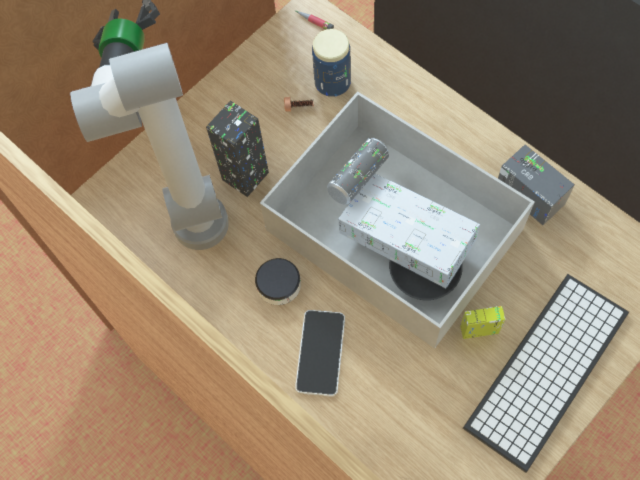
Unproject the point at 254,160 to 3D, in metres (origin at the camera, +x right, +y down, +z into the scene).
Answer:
(-0.125, -0.152, 1.671)

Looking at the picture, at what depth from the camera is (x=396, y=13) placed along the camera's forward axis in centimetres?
225.8

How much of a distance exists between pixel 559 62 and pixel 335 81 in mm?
521

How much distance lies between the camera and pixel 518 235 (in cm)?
168.6

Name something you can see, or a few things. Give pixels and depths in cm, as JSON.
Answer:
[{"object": "box", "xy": [537, 183], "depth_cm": 164.0}]

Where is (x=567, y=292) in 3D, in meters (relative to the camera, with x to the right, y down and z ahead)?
(0.458, 0.097, 1.621)

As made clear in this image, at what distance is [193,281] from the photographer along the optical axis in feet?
5.506

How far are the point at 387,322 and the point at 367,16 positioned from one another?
1722 mm

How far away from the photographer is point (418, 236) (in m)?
1.588

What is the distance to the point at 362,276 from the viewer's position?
1551 mm

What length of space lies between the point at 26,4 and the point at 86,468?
1.424 meters

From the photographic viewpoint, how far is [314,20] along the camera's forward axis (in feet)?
6.229

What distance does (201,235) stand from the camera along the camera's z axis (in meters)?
1.678

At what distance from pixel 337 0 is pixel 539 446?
2024 millimetres

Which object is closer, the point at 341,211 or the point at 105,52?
the point at 105,52

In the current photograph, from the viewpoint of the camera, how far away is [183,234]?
5.514 ft

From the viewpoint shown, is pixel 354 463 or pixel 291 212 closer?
pixel 354 463

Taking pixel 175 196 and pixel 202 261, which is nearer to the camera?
pixel 175 196
